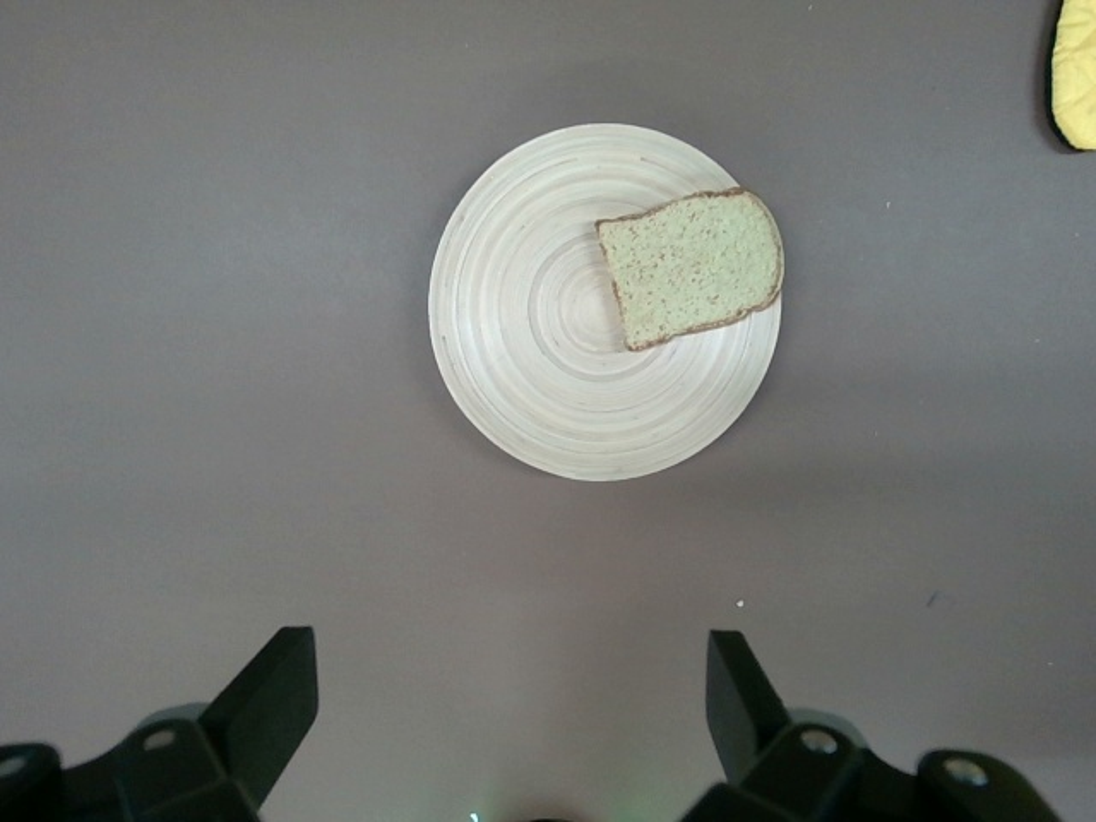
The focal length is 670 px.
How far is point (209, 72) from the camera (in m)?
0.58
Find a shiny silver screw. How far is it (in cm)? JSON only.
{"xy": [961, 769], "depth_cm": 9.5}
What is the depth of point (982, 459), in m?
0.62
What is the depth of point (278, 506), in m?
0.65
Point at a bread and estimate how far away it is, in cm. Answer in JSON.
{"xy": [694, 261], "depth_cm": 55.7}
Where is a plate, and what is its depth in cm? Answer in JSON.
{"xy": [526, 338], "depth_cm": 60.3}
